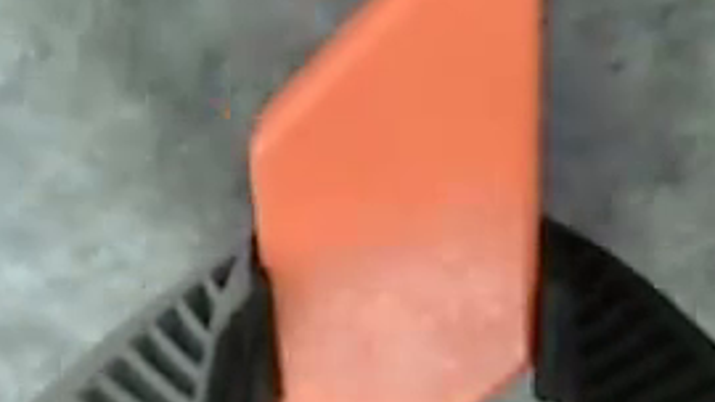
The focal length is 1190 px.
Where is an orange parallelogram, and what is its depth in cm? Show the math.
Position in the image: (398, 178)
Edge pixels: (254, 199), (538, 202)
Apparent span = √((538 - 254)² + (202 - 199)²) = 284 px
Real span ≈ 2.7 cm
Depth = focal length · real span / apparent span = 1190 · 2.7 / 284 = 11.3 cm
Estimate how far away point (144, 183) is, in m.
0.121
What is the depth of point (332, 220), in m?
0.113
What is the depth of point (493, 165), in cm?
10.9
